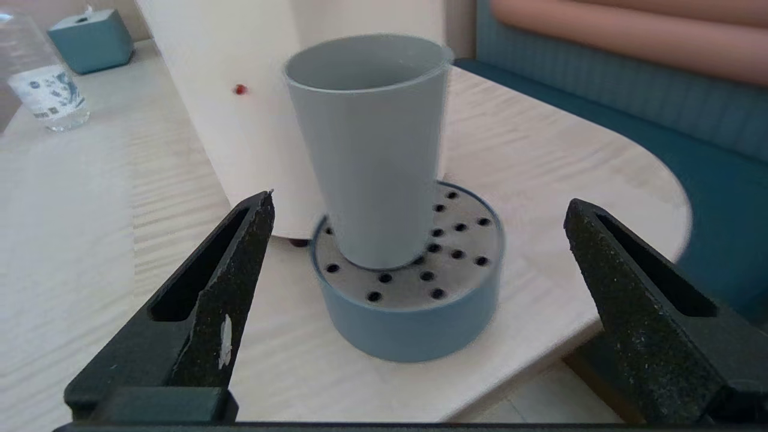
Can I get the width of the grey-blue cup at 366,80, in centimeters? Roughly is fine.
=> Approximately 6 cm.
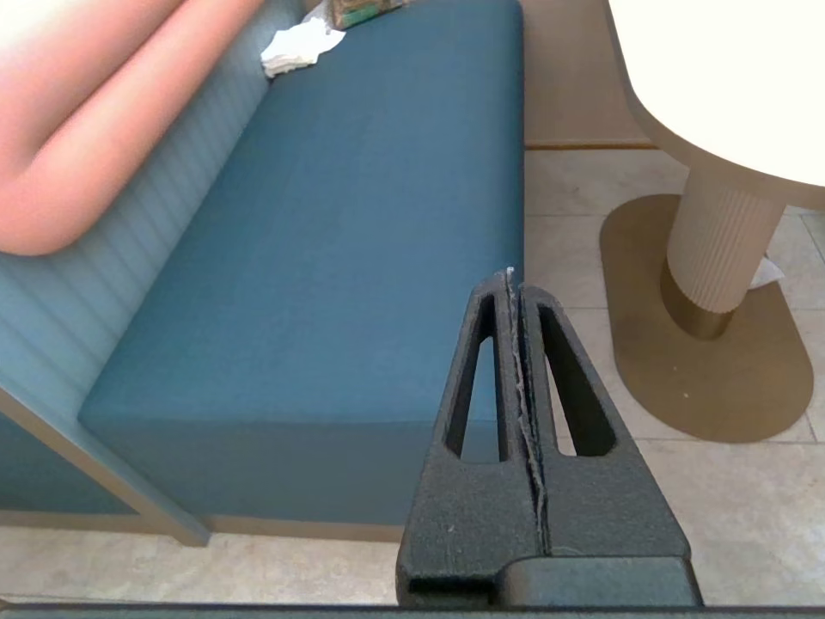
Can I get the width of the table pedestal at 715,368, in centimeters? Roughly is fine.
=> Approximately 38 cm.
